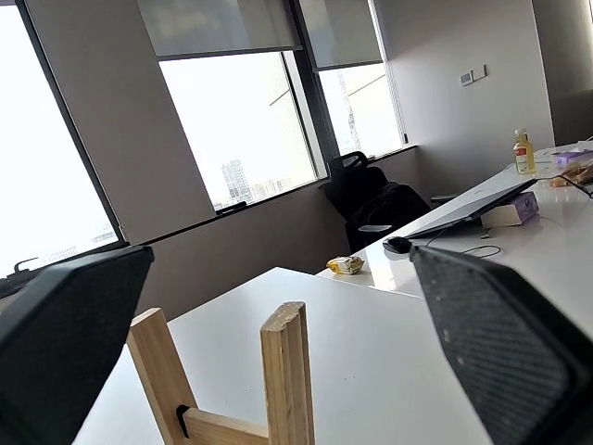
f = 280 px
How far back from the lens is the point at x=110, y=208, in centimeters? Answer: About 139.8 cm.
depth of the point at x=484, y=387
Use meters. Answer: About 0.063 m.
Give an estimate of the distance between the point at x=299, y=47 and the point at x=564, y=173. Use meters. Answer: About 1.712 m.
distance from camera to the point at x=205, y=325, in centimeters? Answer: About 77.0 cm.
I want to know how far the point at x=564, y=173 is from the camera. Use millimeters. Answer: About 916 mm.
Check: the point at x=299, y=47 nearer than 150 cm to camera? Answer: No.
